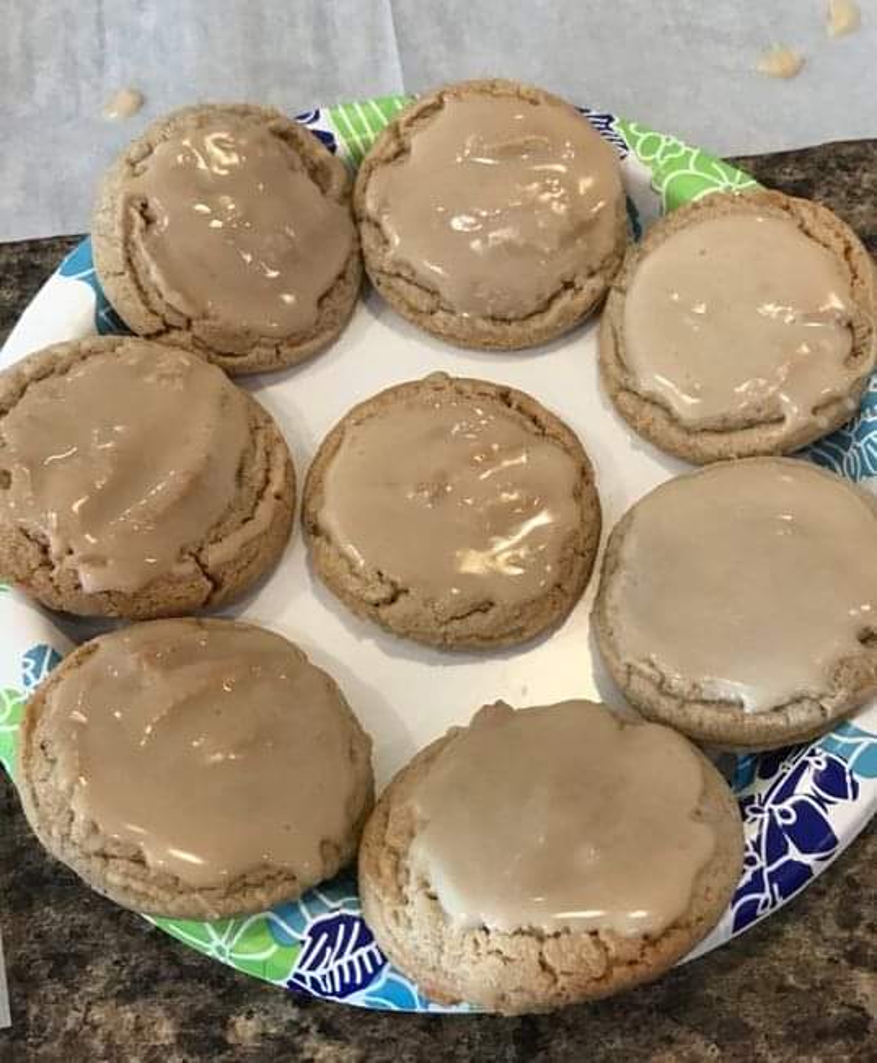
From the viewpoint of this photo, the frosted cookie at (x=548, y=858) is 41 cm away.
The distance separating the frosted cookie at (x=548, y=858) and pixel (x=688, y=599) is roughly 8 cm.
The distance from the camera to pixel (x=621, y=449) is 50 cm.
